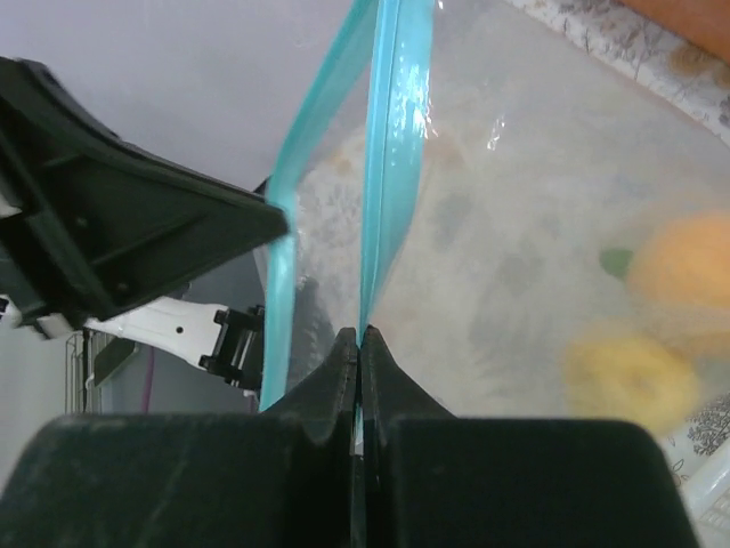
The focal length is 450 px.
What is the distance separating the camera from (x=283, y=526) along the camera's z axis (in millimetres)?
34

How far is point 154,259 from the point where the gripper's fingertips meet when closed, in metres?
0.099

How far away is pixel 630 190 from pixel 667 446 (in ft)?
0.719

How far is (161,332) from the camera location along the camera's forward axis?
1.429ft

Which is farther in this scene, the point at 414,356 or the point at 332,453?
the point at 414,356

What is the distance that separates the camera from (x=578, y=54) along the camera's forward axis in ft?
1.550

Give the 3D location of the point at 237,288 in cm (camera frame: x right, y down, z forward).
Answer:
(-20.0, 1.4, 70.2)

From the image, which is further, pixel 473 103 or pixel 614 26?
pixel 473 103

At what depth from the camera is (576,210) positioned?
0.427 metres

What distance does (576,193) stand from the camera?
0.431 m

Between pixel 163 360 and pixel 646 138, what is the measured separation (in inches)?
29.62

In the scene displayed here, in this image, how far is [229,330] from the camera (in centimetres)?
44.5

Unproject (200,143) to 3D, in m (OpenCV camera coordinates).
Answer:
(-0.231, -0.189, 0.623)

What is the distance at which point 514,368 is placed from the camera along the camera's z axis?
419 mm

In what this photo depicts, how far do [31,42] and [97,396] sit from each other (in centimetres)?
64.3

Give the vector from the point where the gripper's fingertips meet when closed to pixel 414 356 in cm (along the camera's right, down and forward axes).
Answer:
(5.4, 6.4, 33.4)

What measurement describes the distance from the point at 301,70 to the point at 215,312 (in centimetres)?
34.3

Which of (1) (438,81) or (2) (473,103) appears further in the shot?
(1) (438,81)

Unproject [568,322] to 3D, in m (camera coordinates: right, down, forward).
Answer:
(0.183, 0.039, 0.402)

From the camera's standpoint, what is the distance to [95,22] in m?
0.465

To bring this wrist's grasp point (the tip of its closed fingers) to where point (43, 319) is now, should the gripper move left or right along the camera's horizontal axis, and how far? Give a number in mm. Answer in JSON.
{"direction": "left", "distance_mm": 112}

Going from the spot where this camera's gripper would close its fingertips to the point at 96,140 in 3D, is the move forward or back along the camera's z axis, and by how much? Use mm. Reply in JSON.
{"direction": "forward", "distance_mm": 19}

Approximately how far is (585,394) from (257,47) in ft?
1.719

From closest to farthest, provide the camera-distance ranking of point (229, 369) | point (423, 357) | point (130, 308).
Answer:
point (130, 308)
point (229, 369)
point (423, 357)

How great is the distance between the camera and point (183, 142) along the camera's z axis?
0.611m

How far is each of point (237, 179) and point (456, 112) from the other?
350 millimetres

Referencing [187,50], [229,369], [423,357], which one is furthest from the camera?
[187,50]
